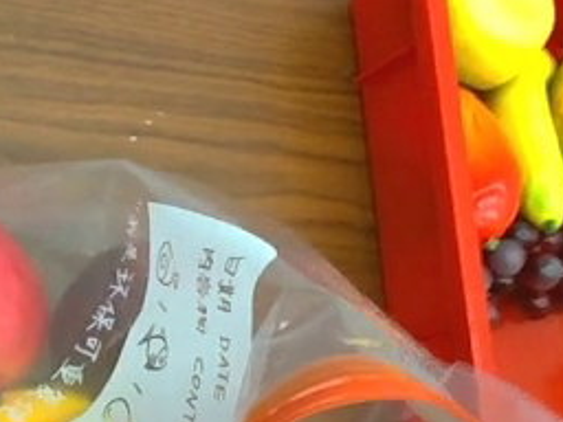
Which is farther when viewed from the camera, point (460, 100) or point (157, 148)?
point (460, 100)

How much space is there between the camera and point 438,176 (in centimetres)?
41.2

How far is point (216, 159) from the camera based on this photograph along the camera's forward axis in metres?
0.427

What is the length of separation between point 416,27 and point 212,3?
0.340 feet

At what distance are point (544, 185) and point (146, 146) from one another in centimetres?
20.5

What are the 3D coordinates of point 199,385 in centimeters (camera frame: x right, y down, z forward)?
(-1.6, 3.5, 16.7)

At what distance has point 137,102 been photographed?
16.15 inches

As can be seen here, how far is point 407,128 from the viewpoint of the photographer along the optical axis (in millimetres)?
449

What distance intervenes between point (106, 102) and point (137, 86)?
0.019 meters

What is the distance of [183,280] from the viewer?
0.181 meters

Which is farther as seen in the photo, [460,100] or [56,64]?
[460,100]

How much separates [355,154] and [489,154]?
8.0 centimetres

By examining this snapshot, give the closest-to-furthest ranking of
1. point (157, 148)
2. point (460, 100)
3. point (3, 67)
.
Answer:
point (3, 67)
point (157, 148)
point (460, 100)

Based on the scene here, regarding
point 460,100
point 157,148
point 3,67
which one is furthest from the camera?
point 460,100

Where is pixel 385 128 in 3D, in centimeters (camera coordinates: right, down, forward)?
(5.5, -4.2, 46.6)

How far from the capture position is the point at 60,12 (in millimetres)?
400

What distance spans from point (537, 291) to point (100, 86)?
0.251m

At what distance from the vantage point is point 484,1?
437mm

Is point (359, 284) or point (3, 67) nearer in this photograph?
point (3, 67)

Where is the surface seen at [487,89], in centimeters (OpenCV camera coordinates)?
(11.2, -6.5, 48.3)

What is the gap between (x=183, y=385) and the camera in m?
0.167

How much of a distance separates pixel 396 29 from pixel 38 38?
0.181 metres

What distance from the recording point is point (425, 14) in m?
0.426
